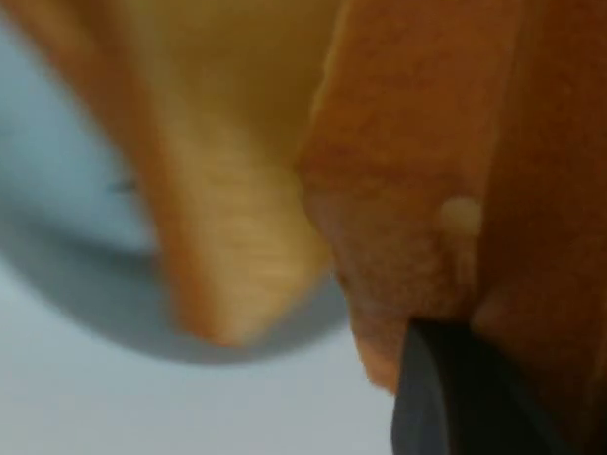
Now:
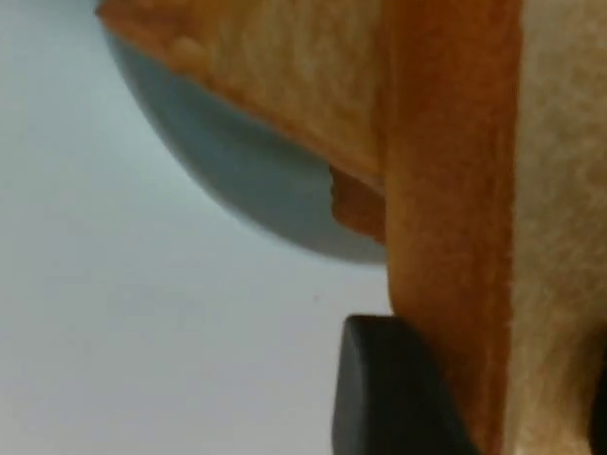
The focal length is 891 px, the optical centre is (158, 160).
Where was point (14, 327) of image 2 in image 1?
out of view
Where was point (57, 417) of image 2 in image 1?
out of view
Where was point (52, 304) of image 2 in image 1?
out of view
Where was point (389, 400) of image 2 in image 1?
on the gripper
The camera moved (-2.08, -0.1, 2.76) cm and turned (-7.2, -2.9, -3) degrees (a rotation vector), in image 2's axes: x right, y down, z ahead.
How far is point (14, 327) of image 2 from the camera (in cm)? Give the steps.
Match in image 1: out of view, so can't triangulate
Depth ≈ 14.7 cm
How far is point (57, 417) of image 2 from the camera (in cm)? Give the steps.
Match in image 1: out of view, so can't triangulate
Depth ≈ 15.8 cm
